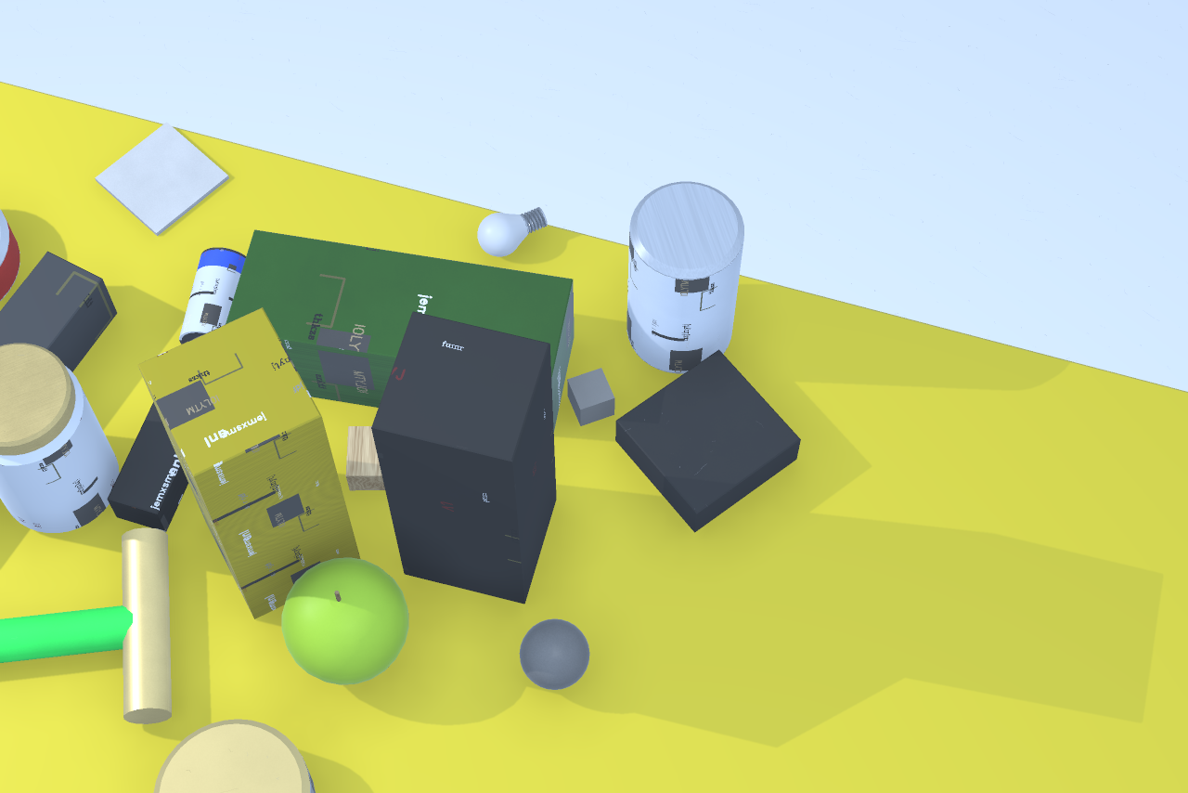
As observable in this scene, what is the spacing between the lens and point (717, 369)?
1.189 m

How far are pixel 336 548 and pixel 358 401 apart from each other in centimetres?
11.8

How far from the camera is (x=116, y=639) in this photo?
3.668 feet

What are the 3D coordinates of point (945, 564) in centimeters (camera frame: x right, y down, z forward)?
(20.8, 9.9, 116.1)

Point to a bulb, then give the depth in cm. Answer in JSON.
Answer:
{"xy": [508, 230], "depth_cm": 123.8}

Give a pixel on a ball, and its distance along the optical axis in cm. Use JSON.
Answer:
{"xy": [554, 654], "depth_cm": 109.5}

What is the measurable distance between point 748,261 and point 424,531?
1.314 m

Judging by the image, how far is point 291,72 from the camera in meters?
2.481

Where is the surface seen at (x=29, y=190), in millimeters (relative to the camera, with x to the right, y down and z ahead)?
(-368, -134, 1283)

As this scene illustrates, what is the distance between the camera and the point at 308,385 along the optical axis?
1.199 meters

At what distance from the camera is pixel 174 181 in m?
1.282

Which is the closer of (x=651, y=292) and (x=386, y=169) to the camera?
(x=651, y=292)

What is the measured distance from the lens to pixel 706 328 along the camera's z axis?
1171 mm

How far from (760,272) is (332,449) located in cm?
121.7

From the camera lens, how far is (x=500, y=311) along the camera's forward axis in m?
1.158

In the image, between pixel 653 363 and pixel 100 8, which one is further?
pixel 100 8

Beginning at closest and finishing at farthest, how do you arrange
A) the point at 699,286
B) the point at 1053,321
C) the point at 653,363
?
1. the point at 699,286
2. the point at 653,363
3. the point at 1053,321

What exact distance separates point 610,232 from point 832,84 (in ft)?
1.171

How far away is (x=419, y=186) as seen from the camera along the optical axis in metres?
2.402
